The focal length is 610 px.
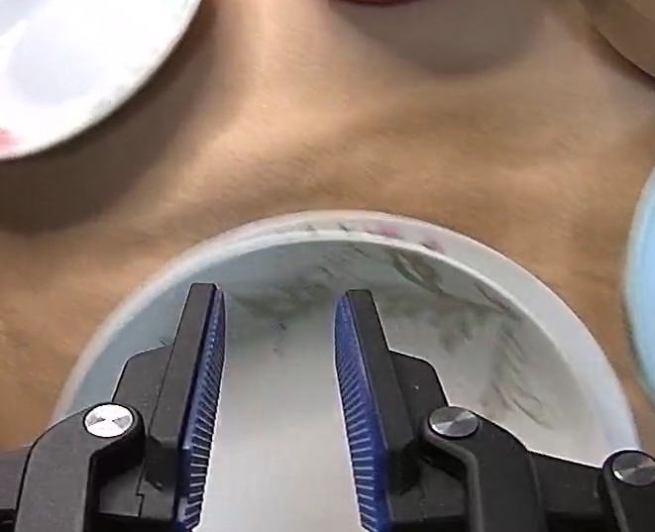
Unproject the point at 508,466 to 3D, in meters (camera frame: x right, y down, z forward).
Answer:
(0.024, 0.027, 0.076)

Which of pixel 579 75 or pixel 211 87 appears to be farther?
pixel 211 87

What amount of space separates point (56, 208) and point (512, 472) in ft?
0.822

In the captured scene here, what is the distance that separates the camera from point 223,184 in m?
0.251

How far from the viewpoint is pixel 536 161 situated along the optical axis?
22.4cm

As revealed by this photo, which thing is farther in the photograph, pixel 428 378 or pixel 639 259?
pixel 639 259

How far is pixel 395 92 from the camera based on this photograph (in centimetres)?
24.6

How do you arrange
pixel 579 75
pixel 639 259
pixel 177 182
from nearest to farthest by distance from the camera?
pixel 639 259
pixel 579 75
pixel 177 182

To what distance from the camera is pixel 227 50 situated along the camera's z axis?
27.3 cm

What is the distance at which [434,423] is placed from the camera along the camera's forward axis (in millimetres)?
84

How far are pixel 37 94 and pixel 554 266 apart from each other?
0.858ft

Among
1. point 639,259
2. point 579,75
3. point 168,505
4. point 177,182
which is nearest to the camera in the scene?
point 168,505

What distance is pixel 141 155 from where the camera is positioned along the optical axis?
0.867ft

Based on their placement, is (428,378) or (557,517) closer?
(557,517)

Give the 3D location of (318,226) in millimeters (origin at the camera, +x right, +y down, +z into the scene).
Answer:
(-3, -13, 198)

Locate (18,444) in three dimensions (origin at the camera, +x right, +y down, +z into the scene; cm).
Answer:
(-13.3, 8.5, 24.0)

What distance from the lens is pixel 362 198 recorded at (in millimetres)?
236

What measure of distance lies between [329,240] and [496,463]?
4.69 inches

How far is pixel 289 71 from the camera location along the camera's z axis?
261 millimetres

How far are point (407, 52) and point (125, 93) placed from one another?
12.2 cm

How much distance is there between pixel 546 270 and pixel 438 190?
51 millimetres

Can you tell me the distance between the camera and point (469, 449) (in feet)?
0.261

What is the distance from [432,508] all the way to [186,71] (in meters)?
0.247
